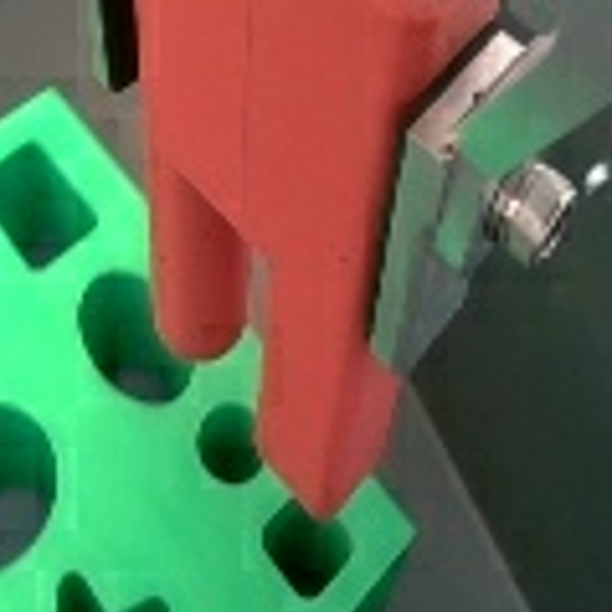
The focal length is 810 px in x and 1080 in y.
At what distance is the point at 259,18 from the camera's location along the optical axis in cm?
12.4

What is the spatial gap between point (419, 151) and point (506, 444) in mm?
243

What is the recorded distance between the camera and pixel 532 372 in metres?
0.327

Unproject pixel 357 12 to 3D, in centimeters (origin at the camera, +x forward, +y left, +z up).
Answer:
(11.0, -0.7, 3.0)

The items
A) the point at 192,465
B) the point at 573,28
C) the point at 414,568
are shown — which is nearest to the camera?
the point at 573,28

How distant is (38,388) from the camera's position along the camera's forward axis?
0.982 ft

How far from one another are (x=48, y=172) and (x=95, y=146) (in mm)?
24

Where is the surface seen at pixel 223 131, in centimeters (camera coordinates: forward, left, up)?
(14.2, 1.5, 2.3)

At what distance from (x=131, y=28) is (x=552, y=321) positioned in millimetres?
210

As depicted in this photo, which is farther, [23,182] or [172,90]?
[23,182]

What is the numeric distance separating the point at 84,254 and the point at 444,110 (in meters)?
0.245

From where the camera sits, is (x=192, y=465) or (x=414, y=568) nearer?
(x=192, y=465)

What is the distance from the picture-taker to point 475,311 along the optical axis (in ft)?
1.138

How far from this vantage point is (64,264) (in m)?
0.328

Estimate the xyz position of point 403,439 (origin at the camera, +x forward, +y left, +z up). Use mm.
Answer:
(367, -43, -45)

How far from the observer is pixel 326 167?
0.419ft

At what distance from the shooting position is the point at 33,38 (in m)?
0.464

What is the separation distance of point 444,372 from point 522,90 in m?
0.265

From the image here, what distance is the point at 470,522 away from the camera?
35.2cm

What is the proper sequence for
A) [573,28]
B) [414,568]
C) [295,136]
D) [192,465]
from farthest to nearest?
[414,568] > [192,465] > [295,136] > [573,28]

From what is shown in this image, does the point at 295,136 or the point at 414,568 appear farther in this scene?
the point at 414,568

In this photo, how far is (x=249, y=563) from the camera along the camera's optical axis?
0.278 meters
